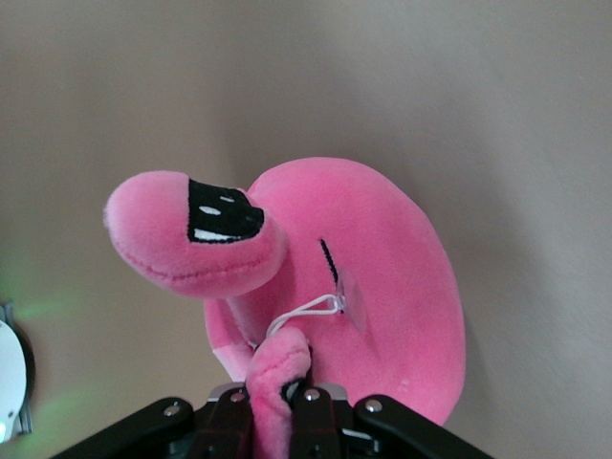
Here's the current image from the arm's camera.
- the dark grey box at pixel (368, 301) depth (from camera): Dark grey box not visible.
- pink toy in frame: Yep.
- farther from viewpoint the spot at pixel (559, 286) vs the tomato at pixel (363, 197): Not in frame.
